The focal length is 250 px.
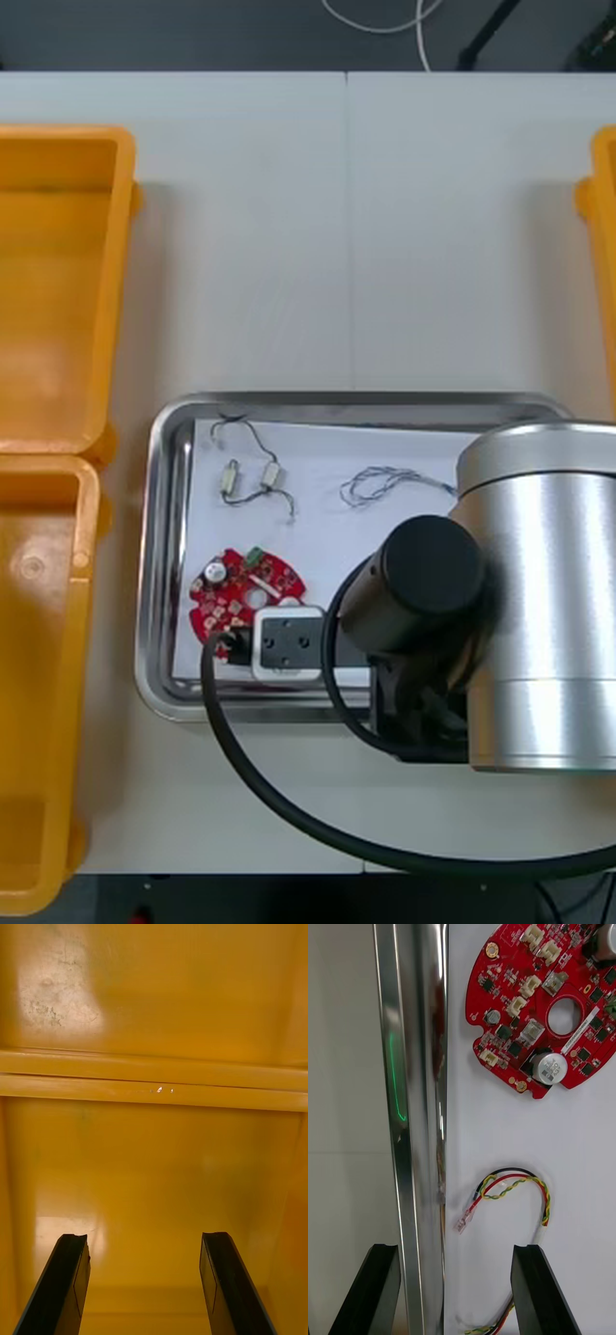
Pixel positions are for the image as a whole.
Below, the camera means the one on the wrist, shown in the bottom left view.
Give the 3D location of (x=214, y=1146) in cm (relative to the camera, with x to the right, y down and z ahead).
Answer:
(6.8, 2.4, 26.1)

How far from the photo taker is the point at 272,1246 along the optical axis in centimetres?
29.1

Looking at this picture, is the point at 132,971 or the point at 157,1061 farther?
the point at 132,971

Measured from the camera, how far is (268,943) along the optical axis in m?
0.22

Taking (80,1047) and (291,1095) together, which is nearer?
(291,1095)

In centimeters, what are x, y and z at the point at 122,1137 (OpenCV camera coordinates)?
(-2.5, 1.4, 25.4)

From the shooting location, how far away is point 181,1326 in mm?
301

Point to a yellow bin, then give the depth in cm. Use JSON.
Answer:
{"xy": [155, 1181], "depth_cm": 26.7}

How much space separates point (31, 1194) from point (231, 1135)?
0.715ft

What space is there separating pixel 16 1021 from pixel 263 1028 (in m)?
0.23

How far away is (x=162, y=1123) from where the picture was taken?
253 mm

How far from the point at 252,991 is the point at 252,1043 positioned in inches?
1.83

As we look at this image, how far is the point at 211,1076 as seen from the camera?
182mm

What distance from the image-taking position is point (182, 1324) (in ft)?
0.99

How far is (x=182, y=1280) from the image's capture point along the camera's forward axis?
29.7 centimetres

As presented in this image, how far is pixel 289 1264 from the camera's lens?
270mm

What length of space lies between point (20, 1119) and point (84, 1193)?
0.327ft

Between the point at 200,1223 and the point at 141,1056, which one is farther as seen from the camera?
the point at 200,1223
